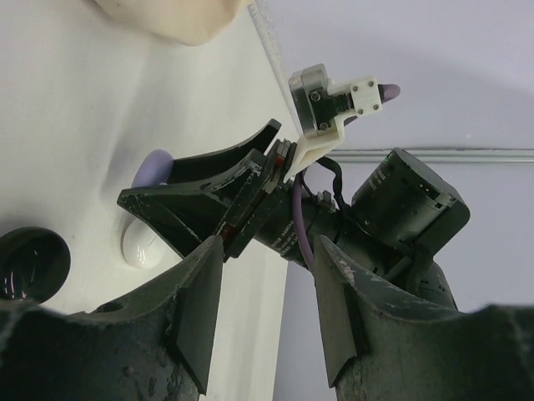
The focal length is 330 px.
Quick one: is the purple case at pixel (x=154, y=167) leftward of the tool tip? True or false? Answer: True
